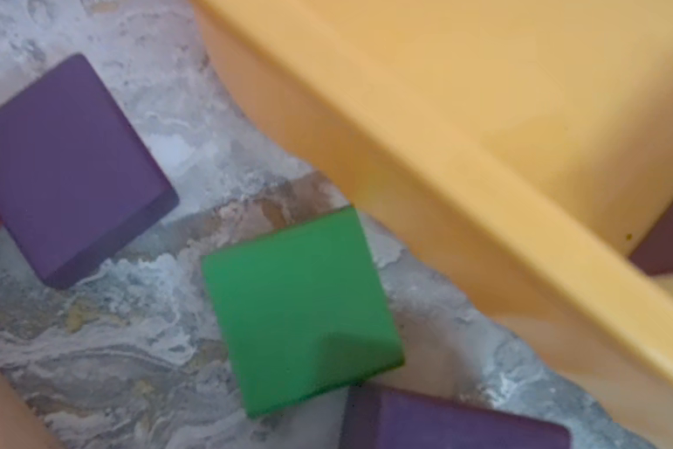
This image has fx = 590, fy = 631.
Find the true width of the green block at (x=299, y=306). Measure in m.
Answer:
0.030 m
How far from the camera would you say the green block at (x=299, y=306) is?
A) 0.178 m B) 0.106 m
Answer:
B
